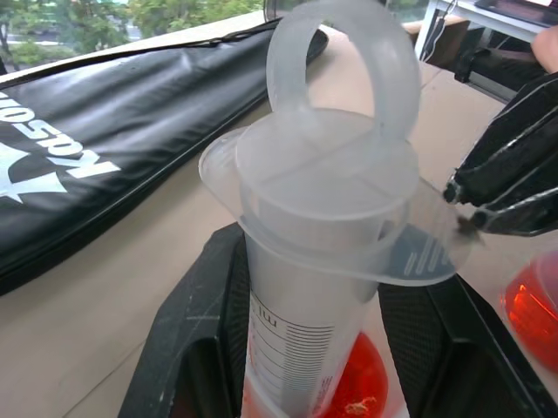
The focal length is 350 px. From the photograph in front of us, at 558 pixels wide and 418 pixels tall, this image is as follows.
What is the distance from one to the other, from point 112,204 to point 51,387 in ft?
0.387

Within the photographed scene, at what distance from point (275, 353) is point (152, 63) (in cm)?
38.6

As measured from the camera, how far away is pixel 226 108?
357mm

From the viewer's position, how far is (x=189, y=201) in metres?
0.286

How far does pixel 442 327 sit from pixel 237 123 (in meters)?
0.335

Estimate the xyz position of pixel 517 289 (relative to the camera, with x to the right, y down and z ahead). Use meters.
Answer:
(0.160, 0.052, 0.228)

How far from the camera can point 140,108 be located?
12.74 inches

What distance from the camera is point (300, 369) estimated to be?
0.332 ft

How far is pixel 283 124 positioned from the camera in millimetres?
77

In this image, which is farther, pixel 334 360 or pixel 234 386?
pixel 334 360

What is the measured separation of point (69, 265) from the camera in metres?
0.226

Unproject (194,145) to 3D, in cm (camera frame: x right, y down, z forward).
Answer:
(-7.5, -5.9, 31.0)

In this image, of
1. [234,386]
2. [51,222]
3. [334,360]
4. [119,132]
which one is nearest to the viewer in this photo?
[234,386]

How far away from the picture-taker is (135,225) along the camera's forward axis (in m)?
0.260

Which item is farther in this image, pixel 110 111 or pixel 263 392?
pixel 110 111

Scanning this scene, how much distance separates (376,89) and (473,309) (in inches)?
1.79

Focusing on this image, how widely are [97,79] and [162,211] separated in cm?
17.8

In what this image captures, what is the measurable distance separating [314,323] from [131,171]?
221 millimetres

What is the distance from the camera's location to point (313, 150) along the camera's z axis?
7.3 centimetres

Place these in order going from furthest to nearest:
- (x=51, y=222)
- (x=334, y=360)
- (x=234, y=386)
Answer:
(x=51, y=222) → (x=334, y=360) → (x=234, y=386)

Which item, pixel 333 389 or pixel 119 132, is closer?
pixel 333 389

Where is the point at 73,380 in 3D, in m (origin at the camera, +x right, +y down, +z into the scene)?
(-0.108, 0.090, 0.181)

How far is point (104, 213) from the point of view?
0.788ft
